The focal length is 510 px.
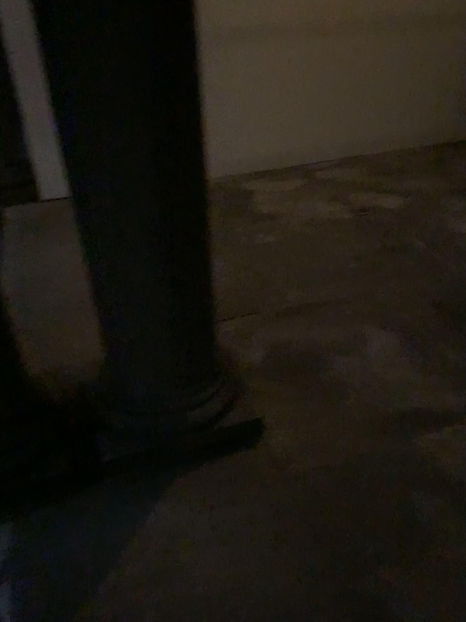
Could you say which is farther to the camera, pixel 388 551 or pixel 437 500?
pixel 437 500

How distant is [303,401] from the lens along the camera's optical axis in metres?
2.08

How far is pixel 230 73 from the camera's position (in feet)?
13.3

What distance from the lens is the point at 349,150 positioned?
15.6ft

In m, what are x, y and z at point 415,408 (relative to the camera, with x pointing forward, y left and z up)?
(2.00, -0.71, -0.40)

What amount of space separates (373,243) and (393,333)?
1008 mm

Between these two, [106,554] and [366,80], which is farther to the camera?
[366,80]

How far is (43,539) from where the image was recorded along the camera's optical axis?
63.3 inches

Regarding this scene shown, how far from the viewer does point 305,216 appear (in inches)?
147

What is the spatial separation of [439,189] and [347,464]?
286 cm

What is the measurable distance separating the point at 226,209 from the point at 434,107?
234cm

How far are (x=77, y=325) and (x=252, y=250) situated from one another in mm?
1238

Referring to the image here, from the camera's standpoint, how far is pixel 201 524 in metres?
1.62

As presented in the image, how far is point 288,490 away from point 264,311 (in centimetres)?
110

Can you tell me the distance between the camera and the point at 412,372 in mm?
2184

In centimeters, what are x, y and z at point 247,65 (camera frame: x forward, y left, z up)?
(408, -12, 189)

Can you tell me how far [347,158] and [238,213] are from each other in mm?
1556

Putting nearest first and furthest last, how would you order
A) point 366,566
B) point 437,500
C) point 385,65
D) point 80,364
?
point 366,566
point 437,500
point 80,364
point 385,65

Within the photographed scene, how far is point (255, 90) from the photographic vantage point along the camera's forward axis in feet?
13.8

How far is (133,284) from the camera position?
5.14 ft

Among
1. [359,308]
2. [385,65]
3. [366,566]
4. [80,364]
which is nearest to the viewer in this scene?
[366,566]

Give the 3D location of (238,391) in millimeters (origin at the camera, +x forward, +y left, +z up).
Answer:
(1986, -23, -335)
